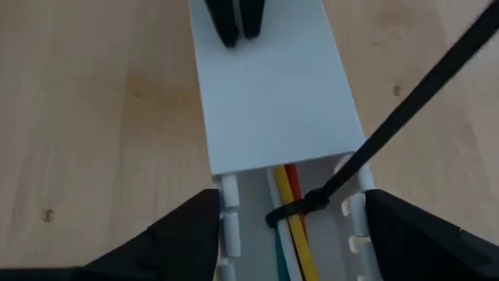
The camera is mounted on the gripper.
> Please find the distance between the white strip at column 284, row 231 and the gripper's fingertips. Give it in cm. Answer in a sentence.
The white strip at column 284, row 231 sits 2.0 centimetres from the gripper's fingertips.
